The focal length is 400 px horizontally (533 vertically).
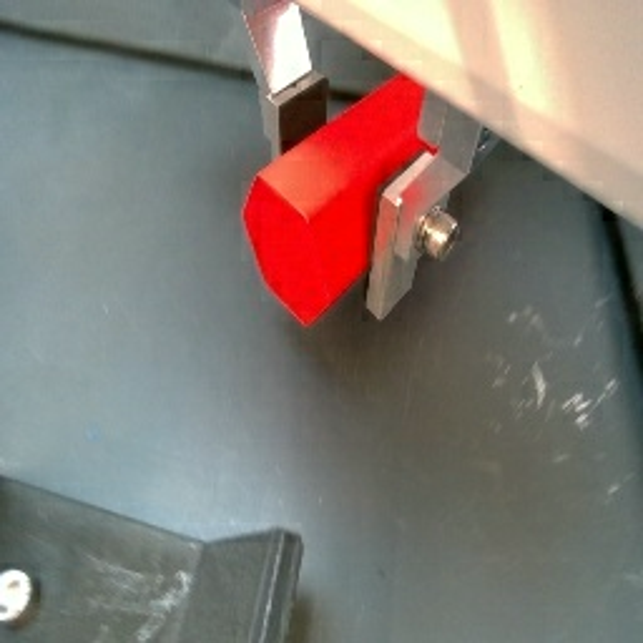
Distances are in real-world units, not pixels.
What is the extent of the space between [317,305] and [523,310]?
103mm

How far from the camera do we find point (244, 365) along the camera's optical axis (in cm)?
15.3

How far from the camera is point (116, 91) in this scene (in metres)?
0.24

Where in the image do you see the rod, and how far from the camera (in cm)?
(335, 197), 11.3 cm

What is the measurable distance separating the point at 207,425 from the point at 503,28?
0.12m

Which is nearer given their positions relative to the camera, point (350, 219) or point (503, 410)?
point (350, 219)

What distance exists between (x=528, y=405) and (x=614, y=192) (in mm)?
100

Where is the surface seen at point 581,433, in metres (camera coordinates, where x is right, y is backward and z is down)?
(0.098, -0.143, 0.030)

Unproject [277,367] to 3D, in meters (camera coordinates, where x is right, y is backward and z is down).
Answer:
(-0.014, -0.153, 0.013)

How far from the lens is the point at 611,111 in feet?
0.19

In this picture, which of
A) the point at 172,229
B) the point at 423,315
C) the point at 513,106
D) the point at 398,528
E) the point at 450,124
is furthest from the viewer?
the point at 172,229

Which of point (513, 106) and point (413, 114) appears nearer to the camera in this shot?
point (513, 106)

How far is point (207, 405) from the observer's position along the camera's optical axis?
0.14 metres

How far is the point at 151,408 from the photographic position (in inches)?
5.65

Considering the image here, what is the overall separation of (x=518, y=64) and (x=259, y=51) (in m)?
0.08

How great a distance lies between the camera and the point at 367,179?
120 mm

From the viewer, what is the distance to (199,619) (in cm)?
10.0

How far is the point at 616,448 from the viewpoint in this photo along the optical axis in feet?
0.46
